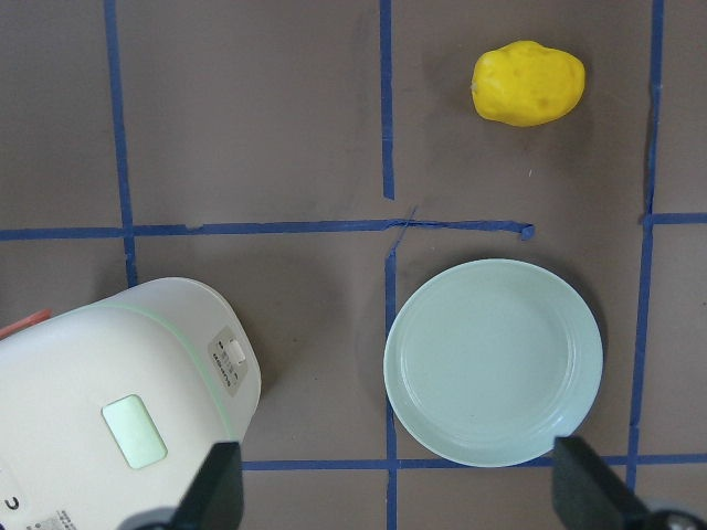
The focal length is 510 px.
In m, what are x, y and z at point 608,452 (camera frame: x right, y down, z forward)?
(0.246, 0.189, 0.505)

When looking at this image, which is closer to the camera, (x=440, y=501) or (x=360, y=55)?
(x=360, y=55)

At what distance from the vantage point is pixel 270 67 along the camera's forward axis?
455 mm

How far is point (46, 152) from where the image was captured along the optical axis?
0.47 metres

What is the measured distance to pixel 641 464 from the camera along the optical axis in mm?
507

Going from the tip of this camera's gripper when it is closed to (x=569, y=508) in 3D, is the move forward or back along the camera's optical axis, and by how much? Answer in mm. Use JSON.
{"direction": "back", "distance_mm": 25}

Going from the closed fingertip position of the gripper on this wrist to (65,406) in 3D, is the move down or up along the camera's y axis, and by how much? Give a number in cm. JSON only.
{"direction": "down", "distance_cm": 2.8}

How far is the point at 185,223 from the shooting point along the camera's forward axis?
1.568ft

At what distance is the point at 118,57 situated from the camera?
455 millimetres

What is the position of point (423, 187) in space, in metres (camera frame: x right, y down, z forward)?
(0.058, -0.068, 0.469)

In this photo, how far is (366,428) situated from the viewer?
50.6 cm

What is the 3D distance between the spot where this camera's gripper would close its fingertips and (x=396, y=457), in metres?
0.38

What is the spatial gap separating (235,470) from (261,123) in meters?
0.38

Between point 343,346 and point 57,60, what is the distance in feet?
1.21

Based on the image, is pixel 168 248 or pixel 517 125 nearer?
pixel 517 125

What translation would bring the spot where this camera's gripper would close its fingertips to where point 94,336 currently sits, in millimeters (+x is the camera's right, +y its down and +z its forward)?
(-173, -14, 152)

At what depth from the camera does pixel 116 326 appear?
317mm

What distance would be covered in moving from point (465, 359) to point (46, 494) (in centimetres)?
34.4

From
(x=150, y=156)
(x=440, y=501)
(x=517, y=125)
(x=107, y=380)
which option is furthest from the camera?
(x=440, y=501)

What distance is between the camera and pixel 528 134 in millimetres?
460

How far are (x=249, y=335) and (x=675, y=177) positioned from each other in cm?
42.2

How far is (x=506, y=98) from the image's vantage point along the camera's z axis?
0.41 m

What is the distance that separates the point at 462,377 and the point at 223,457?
382mm

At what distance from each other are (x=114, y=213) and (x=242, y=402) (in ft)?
0.73

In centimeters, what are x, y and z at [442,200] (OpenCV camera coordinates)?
(7.6, -5.6, 47.0)

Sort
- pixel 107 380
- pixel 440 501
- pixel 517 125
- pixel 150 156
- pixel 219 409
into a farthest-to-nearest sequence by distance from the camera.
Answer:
1. pixel 440 501
2. pixel 150 156
3. pixel 517 125
4. pixel 219 409
5. pixel 107 380

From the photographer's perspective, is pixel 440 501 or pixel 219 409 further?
pixel 440 501
